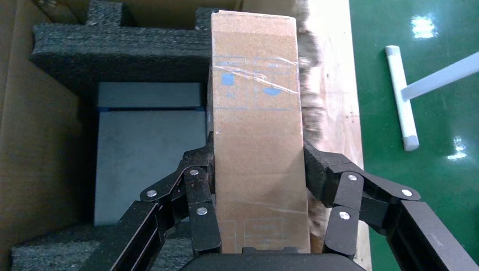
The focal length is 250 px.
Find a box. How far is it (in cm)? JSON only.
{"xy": [261, 203], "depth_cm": 13.4}
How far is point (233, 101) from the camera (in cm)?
14.0
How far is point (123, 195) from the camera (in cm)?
37.3
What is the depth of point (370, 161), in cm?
117.7
